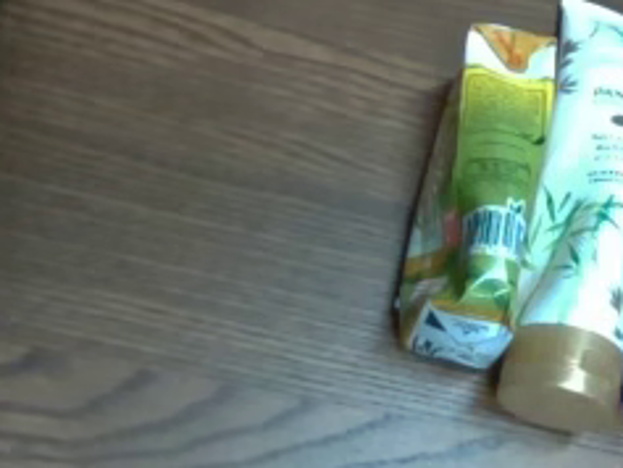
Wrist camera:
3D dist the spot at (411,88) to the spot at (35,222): 166 mm
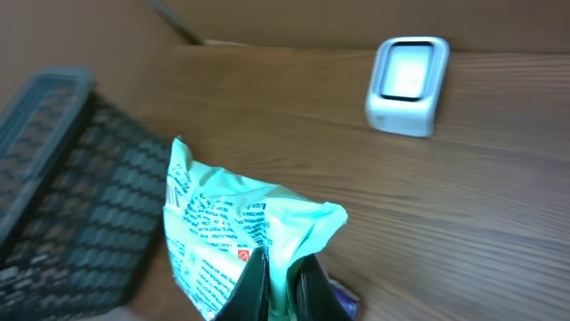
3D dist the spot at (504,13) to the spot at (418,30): 116 mm
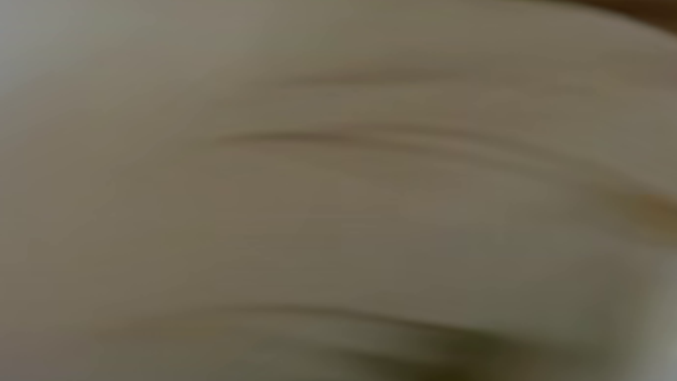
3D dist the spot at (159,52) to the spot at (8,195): 35 mm
